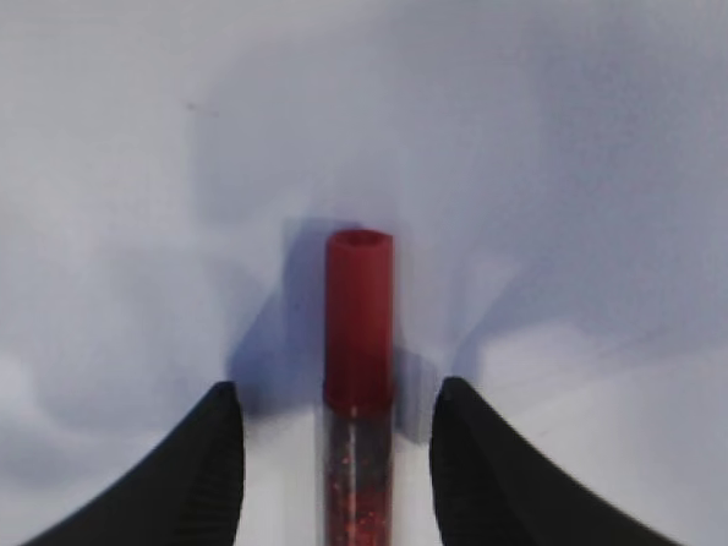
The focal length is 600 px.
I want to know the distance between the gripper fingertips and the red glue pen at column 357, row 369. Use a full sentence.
Distance from the claw tips to the red glue pen at column 357, row 369 is estimated at 0.6 in.
